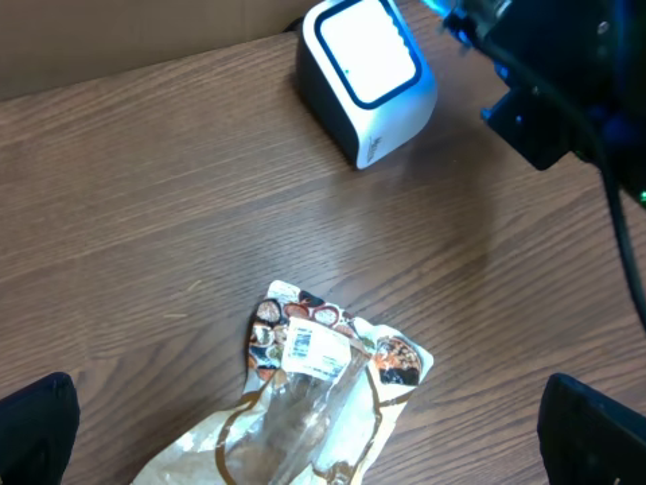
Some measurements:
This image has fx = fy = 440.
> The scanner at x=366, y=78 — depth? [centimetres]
35.4
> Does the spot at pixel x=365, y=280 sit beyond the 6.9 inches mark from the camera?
Yes
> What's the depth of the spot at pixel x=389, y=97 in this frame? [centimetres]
35.9
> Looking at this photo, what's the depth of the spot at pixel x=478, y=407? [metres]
0.365
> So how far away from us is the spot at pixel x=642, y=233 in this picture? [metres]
0.433
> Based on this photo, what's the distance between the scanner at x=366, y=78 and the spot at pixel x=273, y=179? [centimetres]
11.7
